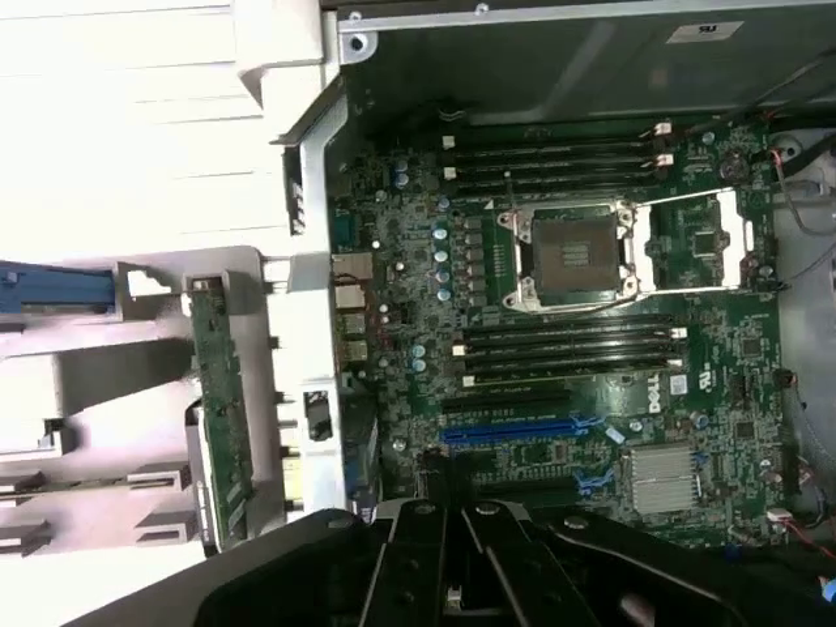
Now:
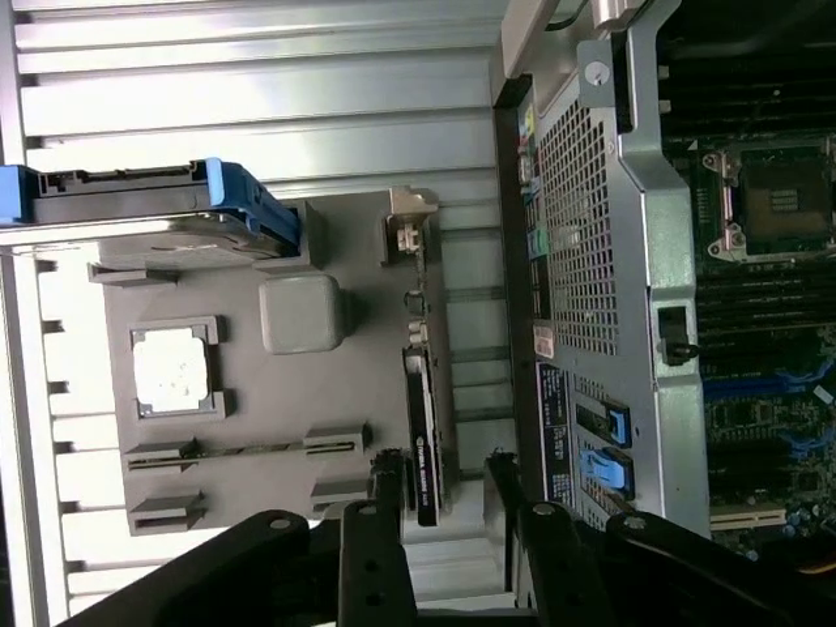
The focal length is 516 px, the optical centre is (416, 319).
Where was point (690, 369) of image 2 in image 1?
[333, 444]
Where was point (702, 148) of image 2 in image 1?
[497, 207]
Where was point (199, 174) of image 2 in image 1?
out of view
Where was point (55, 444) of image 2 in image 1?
out of view
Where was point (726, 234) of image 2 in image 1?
[518, 288]
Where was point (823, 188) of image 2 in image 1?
[611, 244]
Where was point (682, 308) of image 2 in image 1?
[325, 392]
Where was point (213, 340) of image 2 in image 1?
hidden
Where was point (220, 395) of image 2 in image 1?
[57, 434]
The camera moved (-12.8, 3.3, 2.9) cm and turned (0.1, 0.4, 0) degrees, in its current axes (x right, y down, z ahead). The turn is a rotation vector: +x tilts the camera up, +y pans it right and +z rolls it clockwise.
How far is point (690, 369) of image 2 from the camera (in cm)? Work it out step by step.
In image 1: (333, 444)
Lens distortion: small
Without the rotation = (333, 444) rotated by (-0.1, -0.4, 0) degrees = (329, 445)
Parallax in x = 329 − 690 = -361 px
Pixels from centre = 329 − 416 = -87 px
Depth = (focal length × move right − pixels from centre × move ahead) ÷ parallax = (516 × (-12.8) − (-87) × 2.9) ÷ (-361) = (-6604.8 − (-252.3)) ÷ (-361) = -6352.5 ÷ (-361) = 17.6 cm
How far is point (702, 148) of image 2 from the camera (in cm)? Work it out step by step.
In image 1: (497, 207)
Lens distortion: small
Without the rotation = (497, 207) rotated by (-0.1, -0.4, 0) degrees = (493, 208)
Parallax in x = 493 − 702 = -209 px
Pixels from centre = 493 − 416 = 77 px
Depth = (focal length × move right − pixels from centre × move ahead) ÷ parallax = (516 × (-12.8) − 77 × 2.9) ÷ (-209) = (-6604.8 − 223.3) ÷ (-209) = -6828.1 ÷ (-209) = 32.7 cm
